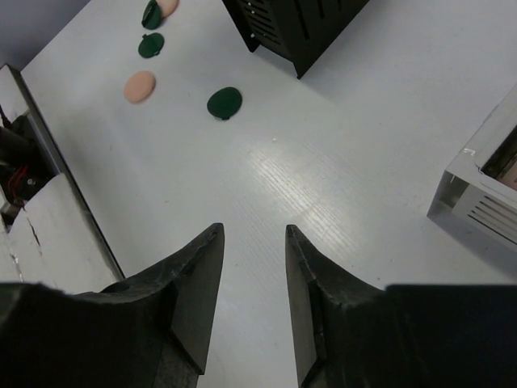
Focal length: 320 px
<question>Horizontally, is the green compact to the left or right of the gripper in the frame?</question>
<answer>left</answer>
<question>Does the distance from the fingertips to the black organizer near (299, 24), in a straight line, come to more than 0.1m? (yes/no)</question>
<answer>Yes.</answer>
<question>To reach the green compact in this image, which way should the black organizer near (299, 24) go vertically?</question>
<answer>down</answer>
